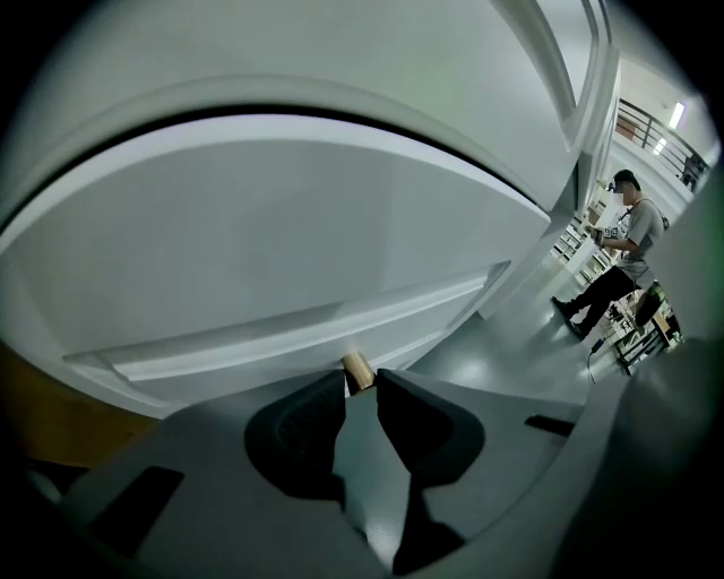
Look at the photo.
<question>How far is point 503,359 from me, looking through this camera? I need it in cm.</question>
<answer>62.4</answer>
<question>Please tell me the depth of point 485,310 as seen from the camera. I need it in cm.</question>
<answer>73.6</answer>
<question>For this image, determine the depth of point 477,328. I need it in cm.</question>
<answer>71.9</answer>
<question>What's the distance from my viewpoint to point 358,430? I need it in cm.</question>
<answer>41.7</answer>
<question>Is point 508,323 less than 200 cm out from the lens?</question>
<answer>Yes.</answer>
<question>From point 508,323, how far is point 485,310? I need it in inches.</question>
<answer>9.5</answer>
